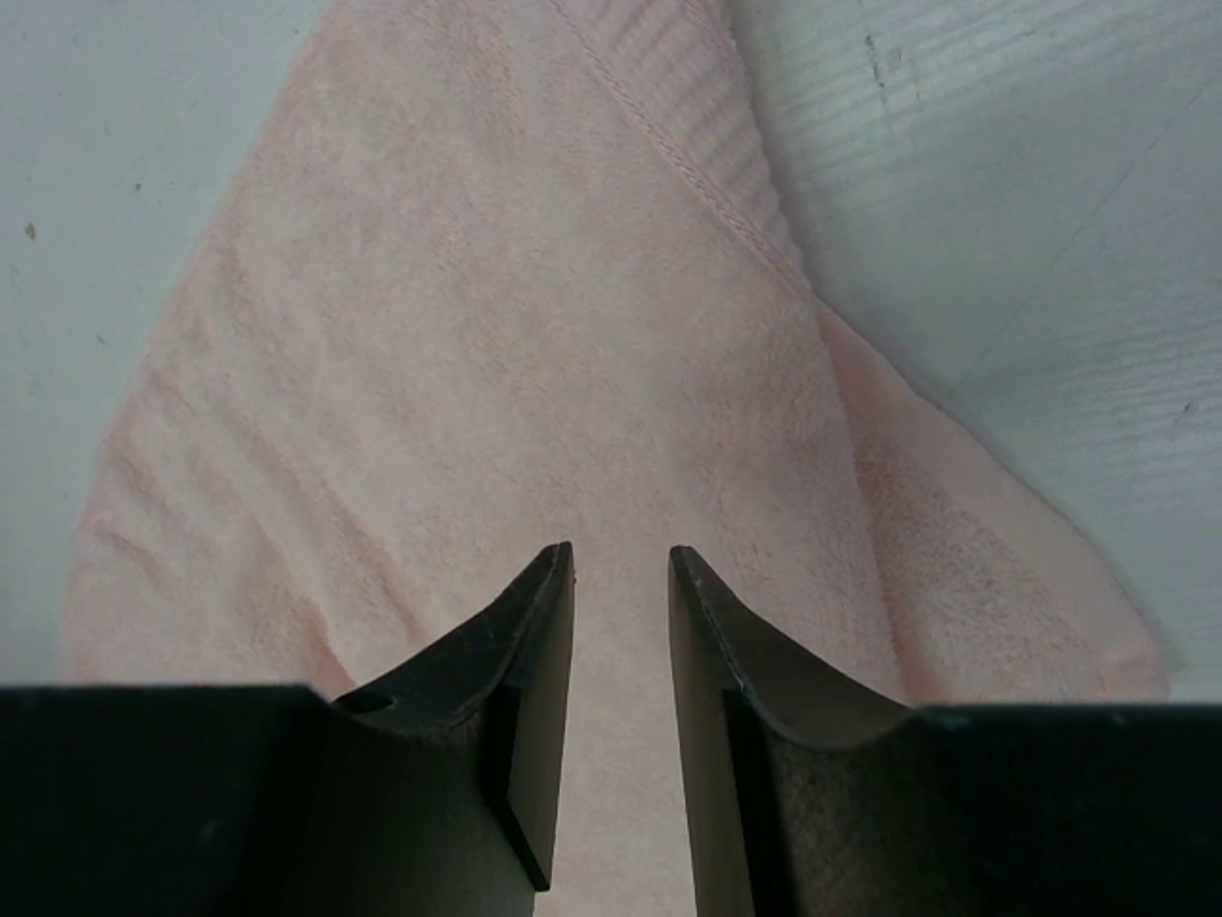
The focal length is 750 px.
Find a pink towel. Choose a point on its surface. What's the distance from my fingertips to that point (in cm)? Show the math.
Where the fingertips would meet: at (619, 561), depth ≈ 14.9 cm
Pink towel: at (493, 314), depth ≈ 21.4 cm
Forward = object depth - fingertip depth = 21.4 - 14.9 = 6.5 cm
Right of the fingertips ≈ -3.6 cm
Down from the fingertips ≈ -6.2 cm
Straight-line distance = √(forward² + right² + down²) = √(6.5² + (-3.6)² + (-6.2)²) = 9.7 cm
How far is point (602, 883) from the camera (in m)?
0.292
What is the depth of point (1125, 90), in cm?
13.9
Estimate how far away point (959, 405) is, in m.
0.172
